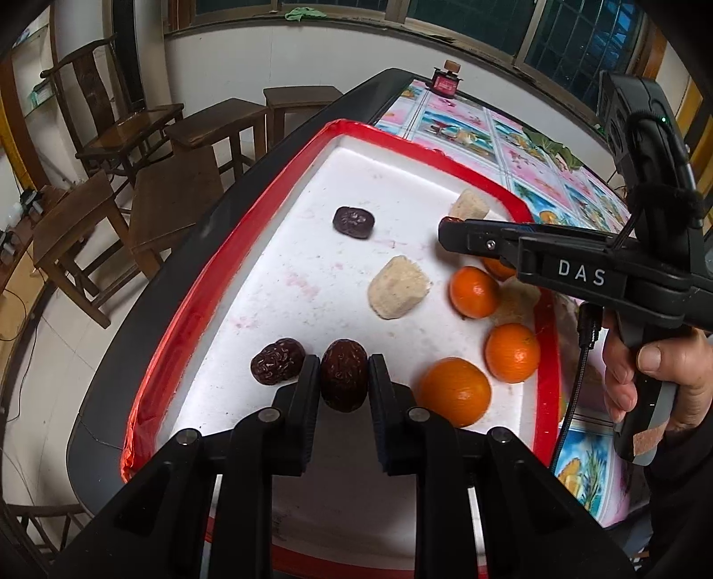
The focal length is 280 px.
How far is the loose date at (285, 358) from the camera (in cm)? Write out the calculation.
Physical size ≈ 2.8 cm
Endpoints: (251, 374), (305, 350)
Size in pixels = √((305 - 251)² + (374 - 350)²) = 59 px
Distance = focal length · physical size / size in pixels = 280 · 2.8 / 59 = 13.3 cm
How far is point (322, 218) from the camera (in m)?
0.186
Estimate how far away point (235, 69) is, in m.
1.087
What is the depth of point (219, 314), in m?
0.134
